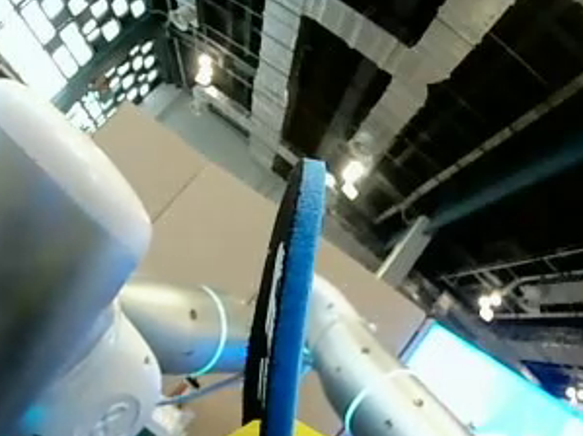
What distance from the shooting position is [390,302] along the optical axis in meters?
2.07

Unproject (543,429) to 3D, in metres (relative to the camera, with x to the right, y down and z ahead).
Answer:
(1.089, 0.861, 1.346)

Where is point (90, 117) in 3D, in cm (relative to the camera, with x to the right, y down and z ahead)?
(-445.7, -236.0, 831.8)

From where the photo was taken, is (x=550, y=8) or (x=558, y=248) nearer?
(x=550, y=8)

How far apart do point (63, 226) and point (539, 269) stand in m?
8.69

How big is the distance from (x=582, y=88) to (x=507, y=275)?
15.725ft

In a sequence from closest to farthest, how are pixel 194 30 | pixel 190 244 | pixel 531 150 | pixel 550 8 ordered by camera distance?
pixel 190 244
pixel 550 8
pixel 531 150
pixel 194 30

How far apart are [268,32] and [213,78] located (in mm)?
2883

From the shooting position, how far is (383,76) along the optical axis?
6.62 meters

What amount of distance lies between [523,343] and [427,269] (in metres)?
3.02

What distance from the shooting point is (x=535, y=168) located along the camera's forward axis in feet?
17.11

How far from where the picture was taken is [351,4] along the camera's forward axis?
558.8 centimetres

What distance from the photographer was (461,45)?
487.6 cm

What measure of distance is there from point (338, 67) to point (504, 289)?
19.361 feet

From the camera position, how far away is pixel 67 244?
4.11 inches

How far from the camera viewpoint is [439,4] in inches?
190.94

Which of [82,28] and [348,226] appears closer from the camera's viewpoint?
[82,28]

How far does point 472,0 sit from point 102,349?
546.9 cm

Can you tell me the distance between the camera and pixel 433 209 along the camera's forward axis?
796.1cm

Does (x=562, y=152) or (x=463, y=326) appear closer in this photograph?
(x=562, y=152)

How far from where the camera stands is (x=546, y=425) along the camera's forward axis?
1345mm

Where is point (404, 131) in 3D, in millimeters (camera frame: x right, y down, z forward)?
(2070, -1623, 7296)

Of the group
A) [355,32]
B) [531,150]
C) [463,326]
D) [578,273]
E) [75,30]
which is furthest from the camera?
[463,326]
